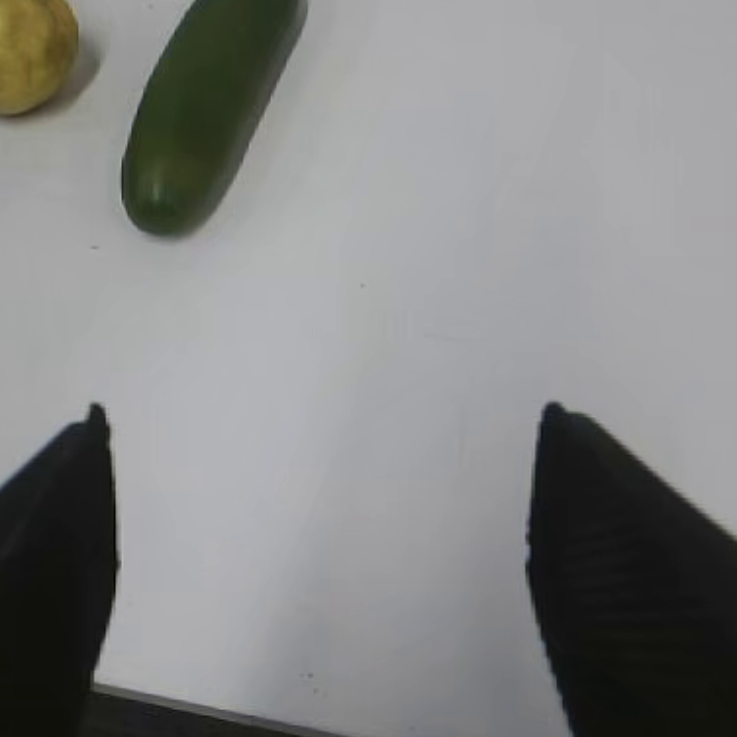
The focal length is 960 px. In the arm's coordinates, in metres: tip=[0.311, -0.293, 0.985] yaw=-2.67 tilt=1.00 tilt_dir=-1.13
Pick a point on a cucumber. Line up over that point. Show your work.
Cucumber: at (208, 87)
Going straight down, the gripper lands at: (283, 731)
Offset right in the picture: about -0.035 m
Offset up in the picture: about 0.251 m
Picture right, in the arm's axes = (cos(yaw), sin(yaw)) = (cos(-2.67), sin(-2.67)) = (-0.891, -0.454)
Picture up, in the arm's axes = (-sin(yaw), cos(yaw)) = (0.454, -0.891)
Move = offset right * picture right + offset up * picture up = -0.035 * (-0.891, -0.454) + 0.251 * (0.454, -0.891) = (0.145, -0.208) m
Goal = tip + move = (0.311, -0.293) + (0.145, -0.208) = (0.456, -0.501) m
Distance to move = sqrt(0.145^2 + (-0.208)^2) = 0.254 m
Lined up already (within 0.02 m)? 0.254 >= 0.02, so no
